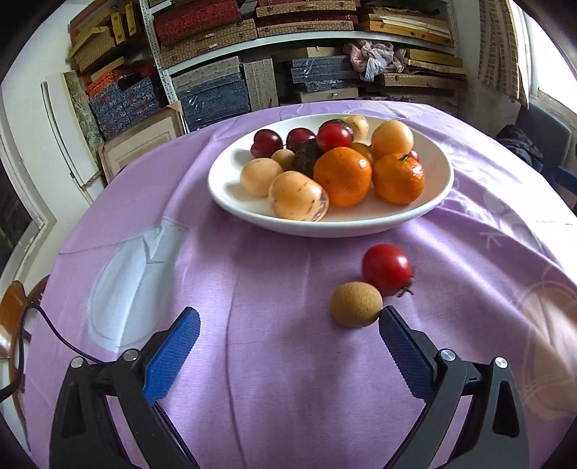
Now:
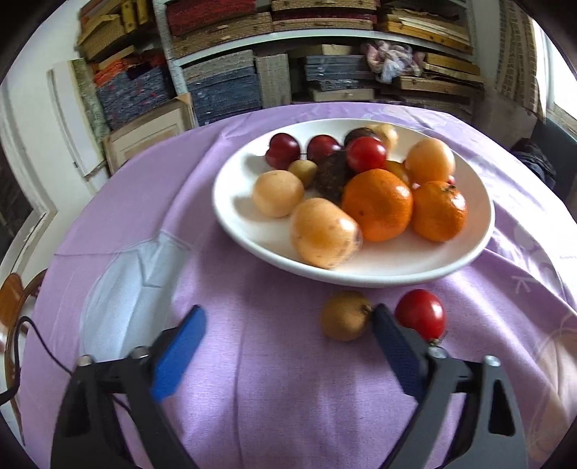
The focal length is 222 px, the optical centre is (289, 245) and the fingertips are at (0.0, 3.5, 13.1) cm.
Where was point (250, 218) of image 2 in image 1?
[240, 199]
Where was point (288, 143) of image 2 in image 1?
[271, 137]
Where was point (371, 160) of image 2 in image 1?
[335, 141]
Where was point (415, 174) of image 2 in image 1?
[376, 151]
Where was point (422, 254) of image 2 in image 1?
[386, 214]
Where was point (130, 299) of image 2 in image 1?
[135, 276]
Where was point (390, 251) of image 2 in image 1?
[357, 214]
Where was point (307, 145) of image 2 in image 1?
[286, 137]
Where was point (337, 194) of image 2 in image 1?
[311, 172]
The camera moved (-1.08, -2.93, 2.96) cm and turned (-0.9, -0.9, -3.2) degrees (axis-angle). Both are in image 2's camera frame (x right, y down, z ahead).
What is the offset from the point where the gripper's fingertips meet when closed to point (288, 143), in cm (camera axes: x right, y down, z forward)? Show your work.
Match in image 1: (271, 137)
Lens distortion: too large to triangulate
Depth by eye ~ 21.1 cm
Right of the camera ~ -0.1 cm
Down from the camera ~ -10.5 cm
From the fingertips = (right, down, depth) - fingertips = (-0.1, -10.5, 21.1) - (0.0, 3.5, 13.1) = (-0.1, -14.0, 8.0) cm
Would closing now pinch that exact spot? no
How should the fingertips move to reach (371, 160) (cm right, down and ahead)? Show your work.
Match in image 1: (335, 141)
Lens distortion: too large to triangulate
Depth by eye ~ 14.0 cm
Right of the camera ~ 5.7 cm
Down from the camera ~ -5.9 cm
From the fingertips = (right, down, depth) - fingertips = (5.7, -5.9, 14.0) - (0.0, 3.5, 13.1) = (5.7, -9.4, 0.9) cm
Would closing now pinch that exact spot? no
